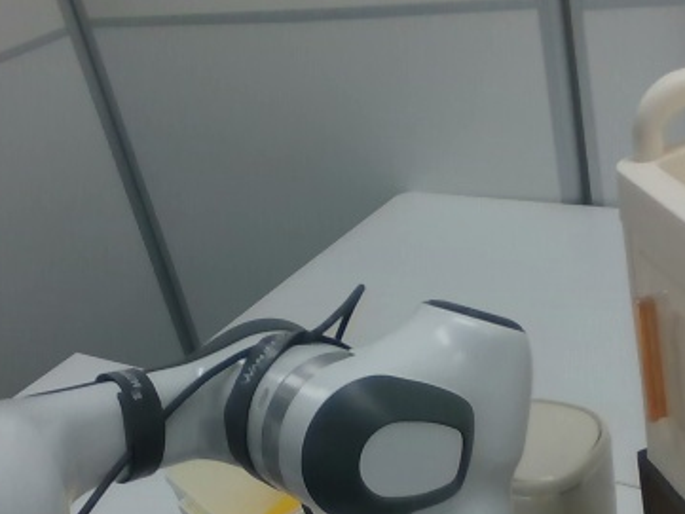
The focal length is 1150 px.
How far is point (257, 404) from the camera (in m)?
0.675
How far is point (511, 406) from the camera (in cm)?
70.0
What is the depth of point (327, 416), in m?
0.633
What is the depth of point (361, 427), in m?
0.631
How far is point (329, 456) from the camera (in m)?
0.633
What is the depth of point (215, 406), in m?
0.710
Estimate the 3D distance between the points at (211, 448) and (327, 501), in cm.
11.1
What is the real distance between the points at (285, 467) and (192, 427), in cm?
8.8
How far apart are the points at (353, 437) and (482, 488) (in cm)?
11.6
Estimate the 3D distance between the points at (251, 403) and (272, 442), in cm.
3.3
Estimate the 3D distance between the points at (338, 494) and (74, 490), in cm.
14.8
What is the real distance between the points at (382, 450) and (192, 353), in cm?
16.0
